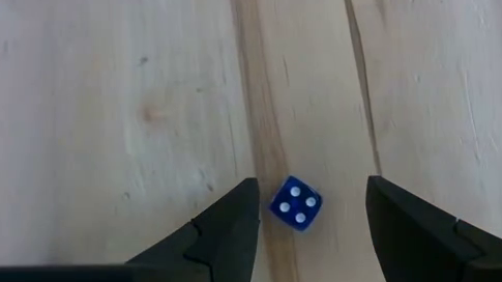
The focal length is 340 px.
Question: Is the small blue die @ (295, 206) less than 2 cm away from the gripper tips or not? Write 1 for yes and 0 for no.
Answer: 1

